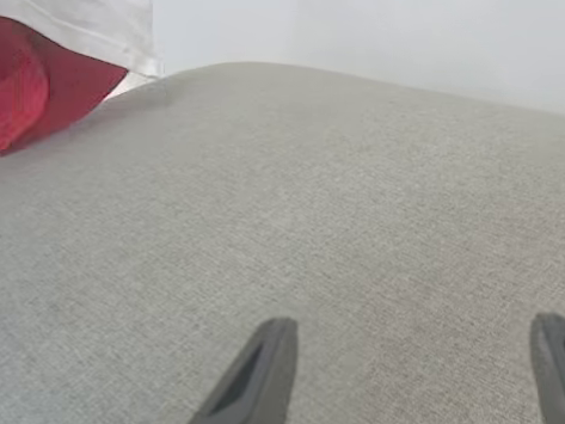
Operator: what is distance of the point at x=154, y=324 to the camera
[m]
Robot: About 0.247 m
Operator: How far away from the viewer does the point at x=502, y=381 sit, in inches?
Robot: About 6.6 in
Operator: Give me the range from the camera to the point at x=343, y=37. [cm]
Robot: About 71.0 cm
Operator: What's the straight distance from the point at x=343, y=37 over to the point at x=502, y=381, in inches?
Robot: About 23.5 in
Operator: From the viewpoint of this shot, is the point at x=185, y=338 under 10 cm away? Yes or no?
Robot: No
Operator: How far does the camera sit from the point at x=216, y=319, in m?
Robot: About 0.237 m
